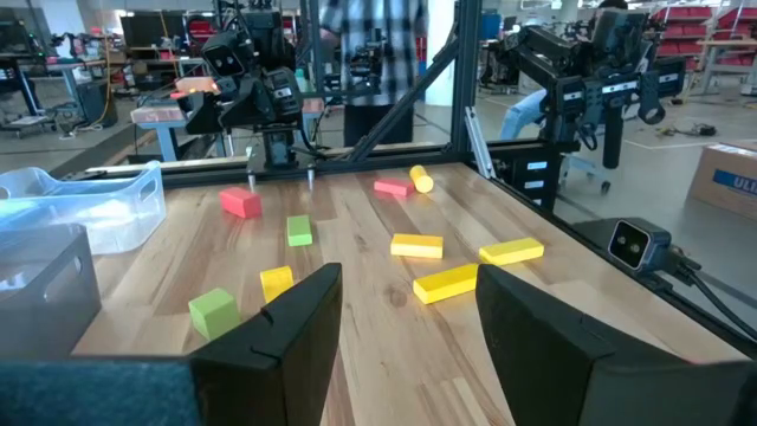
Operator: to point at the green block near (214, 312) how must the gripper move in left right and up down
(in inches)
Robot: left: 6.1 in, down: 5.4 in
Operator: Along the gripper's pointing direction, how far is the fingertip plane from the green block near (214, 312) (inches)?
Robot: about 7.3 in
